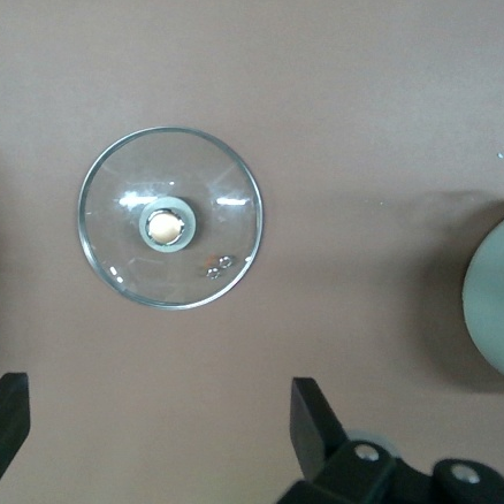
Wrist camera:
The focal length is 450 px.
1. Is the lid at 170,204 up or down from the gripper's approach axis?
Up.
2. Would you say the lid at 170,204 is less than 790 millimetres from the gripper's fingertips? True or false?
True.
